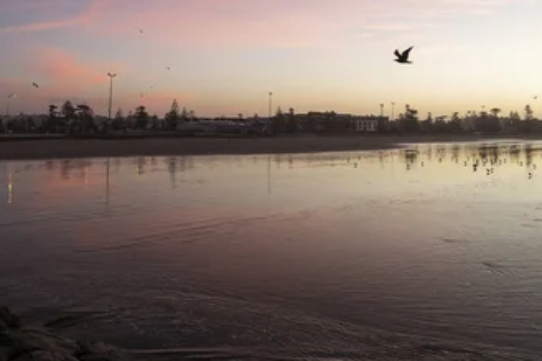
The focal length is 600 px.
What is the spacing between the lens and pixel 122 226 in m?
18.0

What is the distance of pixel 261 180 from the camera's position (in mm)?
32014

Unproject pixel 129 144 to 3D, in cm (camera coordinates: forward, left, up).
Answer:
(7700, 1766, 470)

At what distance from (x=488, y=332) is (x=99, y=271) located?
7.78 meters

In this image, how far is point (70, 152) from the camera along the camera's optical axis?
61001mm

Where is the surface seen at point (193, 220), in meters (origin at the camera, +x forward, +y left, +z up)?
(18.86, 2.34, -1.18)

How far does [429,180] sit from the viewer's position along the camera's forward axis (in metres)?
32.6

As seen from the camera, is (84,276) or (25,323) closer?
(25,323)

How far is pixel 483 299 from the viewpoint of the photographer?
33.4 ft

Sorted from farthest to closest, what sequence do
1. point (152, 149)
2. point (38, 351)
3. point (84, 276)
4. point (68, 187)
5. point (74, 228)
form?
point (152, 149) → point (68, 187) → point (74, 228) → point (84, 276) → point (38, 351)

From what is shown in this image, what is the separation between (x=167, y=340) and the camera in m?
8.74

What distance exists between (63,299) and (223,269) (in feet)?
10.3

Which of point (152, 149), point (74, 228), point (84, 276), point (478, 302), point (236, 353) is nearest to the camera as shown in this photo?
point (236, 353)

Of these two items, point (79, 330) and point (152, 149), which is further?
point (152, 149)

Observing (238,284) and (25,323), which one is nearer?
(25,323)

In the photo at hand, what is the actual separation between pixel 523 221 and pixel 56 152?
1997 inches

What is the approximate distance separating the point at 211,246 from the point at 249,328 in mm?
6032

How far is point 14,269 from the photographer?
13.0 metres

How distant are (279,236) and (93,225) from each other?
585 centimetres

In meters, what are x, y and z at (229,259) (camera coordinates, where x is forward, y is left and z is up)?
(13.54, 0.88, -1.72)

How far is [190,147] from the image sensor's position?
72140 millimetres

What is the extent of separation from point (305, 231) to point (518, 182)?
1870cm

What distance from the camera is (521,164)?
153 ft
